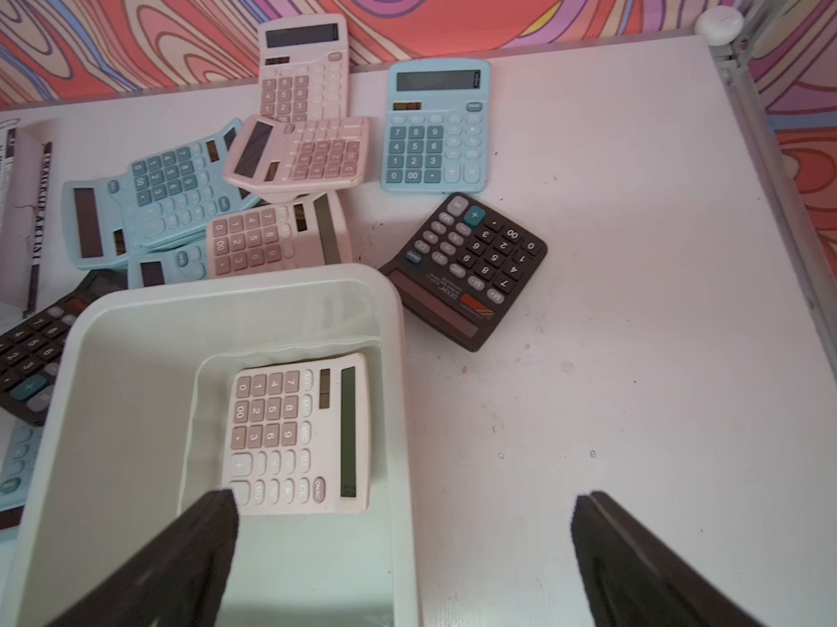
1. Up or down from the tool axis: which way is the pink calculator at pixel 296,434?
down
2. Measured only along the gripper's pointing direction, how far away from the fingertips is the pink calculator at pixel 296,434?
0.167 m
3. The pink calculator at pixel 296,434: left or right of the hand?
left
